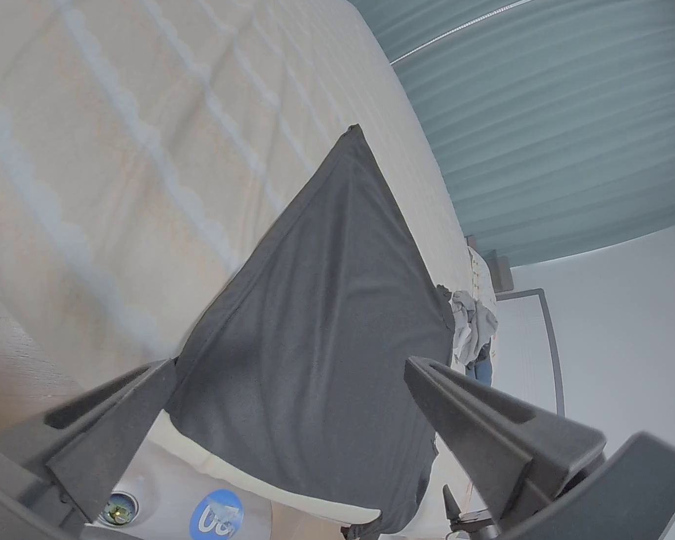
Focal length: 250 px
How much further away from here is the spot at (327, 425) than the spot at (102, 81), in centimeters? Looks like 14.2 cm.
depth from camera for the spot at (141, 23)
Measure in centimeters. The camera is 9.9 cm from the spot at (141, 23).
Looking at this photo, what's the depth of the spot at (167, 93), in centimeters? 12.4 cm from the camera.
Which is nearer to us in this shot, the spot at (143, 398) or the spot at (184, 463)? The nearer one is the spot at (143, 398).
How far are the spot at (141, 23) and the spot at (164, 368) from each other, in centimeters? I'd say 24.1 cm.
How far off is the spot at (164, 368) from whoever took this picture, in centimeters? Its depth is about 8.2 cm.
